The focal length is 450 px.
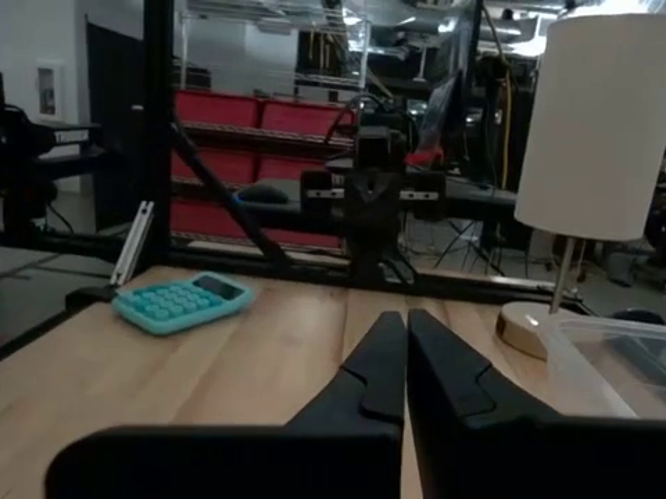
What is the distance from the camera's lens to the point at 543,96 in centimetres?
54.5

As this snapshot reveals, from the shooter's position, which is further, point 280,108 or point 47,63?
point 47,63

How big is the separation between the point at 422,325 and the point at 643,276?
5.074m

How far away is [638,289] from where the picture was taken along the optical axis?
3876mm

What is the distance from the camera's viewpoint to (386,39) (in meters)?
4.739

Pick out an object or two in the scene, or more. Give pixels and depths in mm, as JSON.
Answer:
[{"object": "blue calculator", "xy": [179, 300], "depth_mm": 566}]

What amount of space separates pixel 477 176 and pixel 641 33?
3.068ft

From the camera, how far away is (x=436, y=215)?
59.3cm

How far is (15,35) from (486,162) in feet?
12.817

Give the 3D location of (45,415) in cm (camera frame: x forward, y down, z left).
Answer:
(37.4, 13.6, 23.5)

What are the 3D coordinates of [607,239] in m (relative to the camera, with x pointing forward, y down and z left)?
(0.519, -0.012, -0.324)

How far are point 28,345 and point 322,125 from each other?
2.404 m

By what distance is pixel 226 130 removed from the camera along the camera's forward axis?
268.7 centimetres

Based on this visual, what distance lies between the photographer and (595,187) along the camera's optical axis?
511 mm

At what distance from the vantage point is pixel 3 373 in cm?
42.5

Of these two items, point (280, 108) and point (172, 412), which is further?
point (280, 108)

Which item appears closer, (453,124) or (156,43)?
(156,43)

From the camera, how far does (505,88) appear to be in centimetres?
129.8
